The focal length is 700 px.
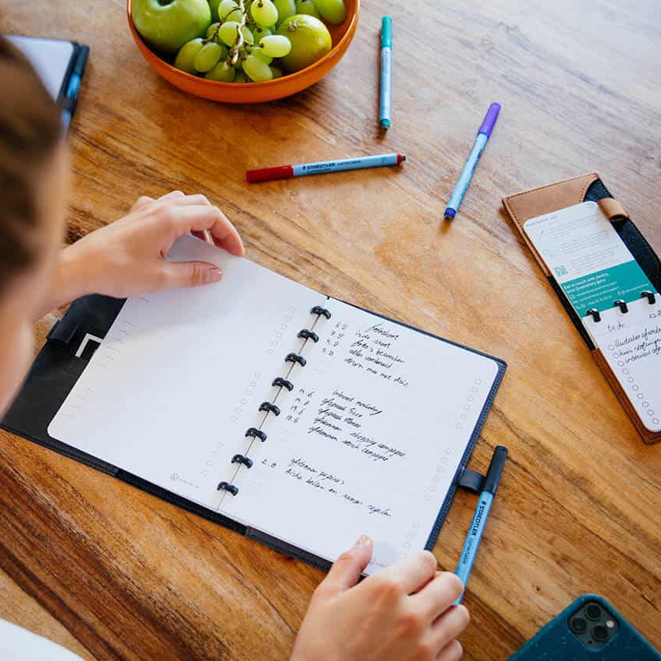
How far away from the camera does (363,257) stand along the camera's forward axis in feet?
2.96

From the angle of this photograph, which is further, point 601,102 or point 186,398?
point 601,102

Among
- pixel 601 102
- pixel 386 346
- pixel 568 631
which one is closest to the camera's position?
pixel 568 631

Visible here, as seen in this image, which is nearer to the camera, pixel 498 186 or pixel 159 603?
pixel 159 603

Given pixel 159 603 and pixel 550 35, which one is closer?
pixel 159 603

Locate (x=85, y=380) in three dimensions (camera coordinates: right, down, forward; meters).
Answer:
(-0.29, 0.06, 0.83)

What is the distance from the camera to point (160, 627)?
0.73m

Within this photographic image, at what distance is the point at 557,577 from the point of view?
742mm

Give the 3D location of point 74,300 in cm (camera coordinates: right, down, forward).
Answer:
(-32, -4, 87)

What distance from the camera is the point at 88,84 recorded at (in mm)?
1016

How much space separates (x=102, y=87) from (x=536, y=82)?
63cm

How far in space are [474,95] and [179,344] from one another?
550 mm

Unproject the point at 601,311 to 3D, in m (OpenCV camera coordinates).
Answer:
(0.33, -0.02, 0.86)

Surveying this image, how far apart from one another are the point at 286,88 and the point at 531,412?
1.74ft

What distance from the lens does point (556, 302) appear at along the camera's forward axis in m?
0.87

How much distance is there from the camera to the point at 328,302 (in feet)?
2.84

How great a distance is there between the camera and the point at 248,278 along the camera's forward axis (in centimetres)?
88

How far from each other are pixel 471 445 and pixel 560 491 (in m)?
0.11

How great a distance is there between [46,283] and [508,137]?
677 millimetres

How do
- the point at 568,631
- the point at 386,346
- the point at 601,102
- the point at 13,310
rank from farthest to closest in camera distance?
1. the point at 601,102
2. the point at 386,346
3. the point at 568,631
4. the point at 13,310

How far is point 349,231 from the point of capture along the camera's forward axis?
3.02 ft

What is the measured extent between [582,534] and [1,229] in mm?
644

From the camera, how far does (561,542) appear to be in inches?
29.8
